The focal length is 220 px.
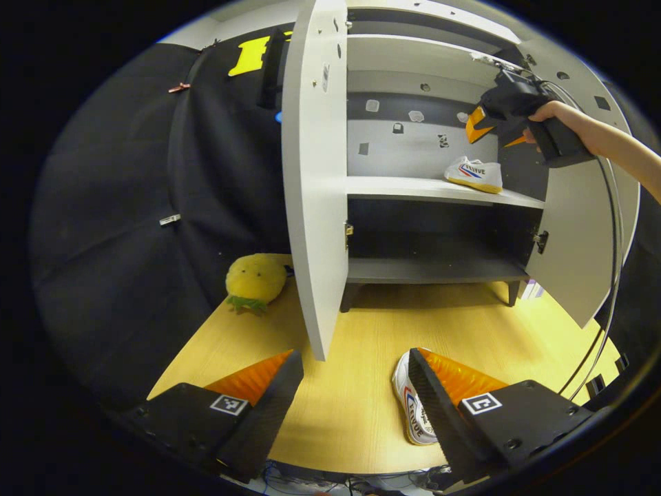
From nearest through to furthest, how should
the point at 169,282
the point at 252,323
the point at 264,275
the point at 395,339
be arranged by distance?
1. the point at 395,339
2. the point at 252,323
3. the point at 264,275
4. the point at 169,282

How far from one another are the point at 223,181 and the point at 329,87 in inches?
28.51

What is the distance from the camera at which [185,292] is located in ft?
2.71

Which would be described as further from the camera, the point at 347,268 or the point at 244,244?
the point at 244,244

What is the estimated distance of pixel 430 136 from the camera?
1.772 feet

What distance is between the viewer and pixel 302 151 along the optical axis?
5.76 inches

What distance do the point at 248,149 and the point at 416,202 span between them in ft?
2.13

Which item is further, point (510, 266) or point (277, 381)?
point (510, 266)

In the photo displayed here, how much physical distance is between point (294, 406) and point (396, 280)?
34.0 centimetres

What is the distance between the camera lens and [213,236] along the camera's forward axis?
86.5cm

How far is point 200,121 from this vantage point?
651mm

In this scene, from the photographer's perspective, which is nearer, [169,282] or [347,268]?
[347,268]

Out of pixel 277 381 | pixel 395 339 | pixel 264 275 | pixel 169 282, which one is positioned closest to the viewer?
pixel 277 381

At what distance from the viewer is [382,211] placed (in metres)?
0.69

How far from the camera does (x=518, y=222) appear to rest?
0.43 meters

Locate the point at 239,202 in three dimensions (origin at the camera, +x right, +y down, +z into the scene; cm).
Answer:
(-36.3, -20.2, 80.9)

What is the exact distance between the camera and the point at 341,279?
0.37m

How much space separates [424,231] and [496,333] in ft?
1.41

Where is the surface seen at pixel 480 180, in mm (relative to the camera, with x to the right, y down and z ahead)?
(318, -171, 374)

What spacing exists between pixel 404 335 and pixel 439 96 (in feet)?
2.57

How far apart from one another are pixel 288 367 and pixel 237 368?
0.34 meters

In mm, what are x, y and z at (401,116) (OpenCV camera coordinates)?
(200, -456, 532)

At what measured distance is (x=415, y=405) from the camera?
20.9 cm
